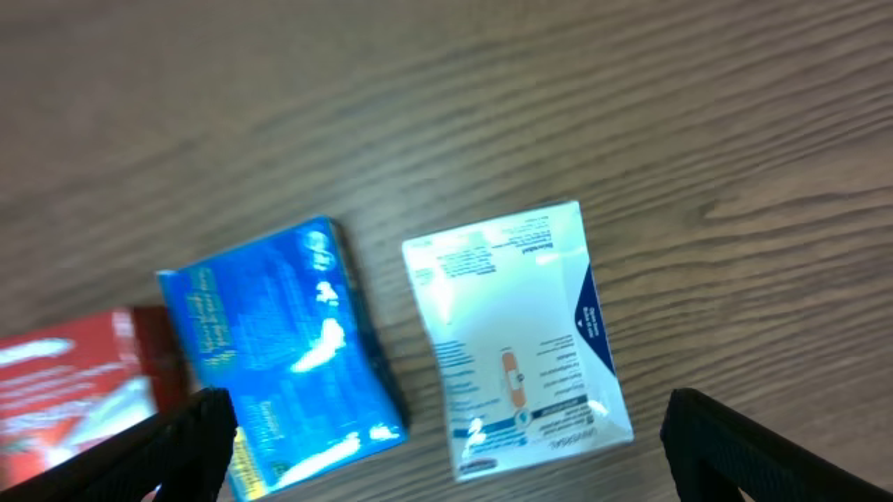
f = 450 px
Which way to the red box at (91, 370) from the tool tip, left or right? left
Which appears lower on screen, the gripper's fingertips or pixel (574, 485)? pixel (574, 485)
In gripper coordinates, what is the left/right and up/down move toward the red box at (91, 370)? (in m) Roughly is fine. left 0.17 m, down 0.07 m
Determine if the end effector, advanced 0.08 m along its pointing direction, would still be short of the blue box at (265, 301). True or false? true
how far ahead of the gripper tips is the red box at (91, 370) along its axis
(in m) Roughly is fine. about 0.09 m
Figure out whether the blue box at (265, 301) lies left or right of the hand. left
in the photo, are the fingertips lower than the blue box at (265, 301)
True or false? true
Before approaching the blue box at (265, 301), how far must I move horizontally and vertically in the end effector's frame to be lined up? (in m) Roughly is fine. left 0.08 m, down 0.04 m
